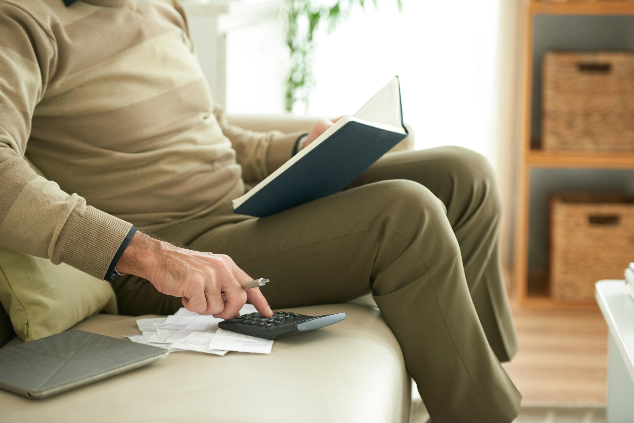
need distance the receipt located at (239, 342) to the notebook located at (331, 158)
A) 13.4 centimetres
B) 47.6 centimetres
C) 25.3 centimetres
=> C) 25.3 centimetres
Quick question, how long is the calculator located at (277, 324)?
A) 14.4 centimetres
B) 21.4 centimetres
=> A) 14.4 centimetres
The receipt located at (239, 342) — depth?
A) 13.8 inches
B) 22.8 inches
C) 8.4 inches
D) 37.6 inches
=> D) 37.6 inches
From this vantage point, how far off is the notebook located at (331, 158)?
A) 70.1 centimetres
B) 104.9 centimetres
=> B) 104.9 centimetres
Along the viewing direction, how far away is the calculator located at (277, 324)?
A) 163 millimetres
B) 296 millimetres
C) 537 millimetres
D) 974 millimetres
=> D) 974 millimetres
